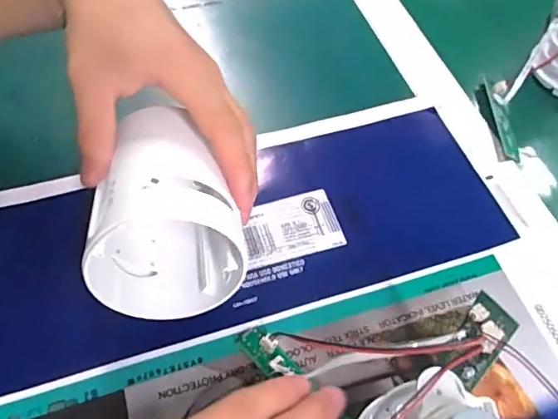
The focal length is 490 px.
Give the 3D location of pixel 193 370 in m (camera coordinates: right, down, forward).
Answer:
(-0.047, 0.088, 0.271)

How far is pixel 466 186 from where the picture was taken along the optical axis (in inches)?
13.24

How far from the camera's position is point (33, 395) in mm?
262

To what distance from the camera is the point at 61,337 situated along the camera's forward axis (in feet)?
0.932

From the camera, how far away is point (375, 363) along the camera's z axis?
273 millimetres

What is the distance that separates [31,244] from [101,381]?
4.29 inches

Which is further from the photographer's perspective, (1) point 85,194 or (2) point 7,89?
(2) point 7,89

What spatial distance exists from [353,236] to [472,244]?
2.95 inches

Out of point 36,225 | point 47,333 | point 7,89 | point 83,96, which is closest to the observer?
point 83,96

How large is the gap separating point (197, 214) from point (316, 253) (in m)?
0.112

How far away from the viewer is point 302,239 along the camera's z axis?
1.039ft

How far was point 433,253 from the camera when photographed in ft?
1.019

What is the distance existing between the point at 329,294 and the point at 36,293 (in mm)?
179

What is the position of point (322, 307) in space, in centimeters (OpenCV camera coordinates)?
(2.6, 5.7, 29.0)

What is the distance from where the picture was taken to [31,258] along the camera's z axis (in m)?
0.315

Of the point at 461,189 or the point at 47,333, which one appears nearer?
the point at 47,333

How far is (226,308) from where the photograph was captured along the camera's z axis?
291 mm

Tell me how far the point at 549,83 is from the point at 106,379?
0.377m

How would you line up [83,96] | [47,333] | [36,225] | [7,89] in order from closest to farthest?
[83,96] → [47,333] → [36,225] → [7,89]

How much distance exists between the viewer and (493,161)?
348mm

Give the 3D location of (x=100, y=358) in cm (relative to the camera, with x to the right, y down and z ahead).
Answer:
(-9.9, 8.3, 27.4)

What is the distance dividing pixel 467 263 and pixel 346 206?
0.084 meters
